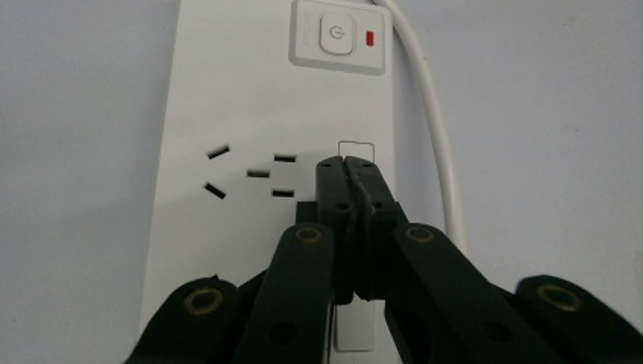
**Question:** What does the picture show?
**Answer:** A black robotic gripper with its jaws closed is over a white power strip that has socket slots, a power button and a white cord, on a pale surface.

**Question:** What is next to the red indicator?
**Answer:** The white power button is next to the red indicator.

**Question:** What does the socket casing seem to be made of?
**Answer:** White plastic

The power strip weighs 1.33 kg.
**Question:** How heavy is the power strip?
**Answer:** 1.33 kg

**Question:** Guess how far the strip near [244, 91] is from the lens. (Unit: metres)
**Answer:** roughly 0.121 meters

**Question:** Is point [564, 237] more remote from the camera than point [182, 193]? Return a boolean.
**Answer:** true

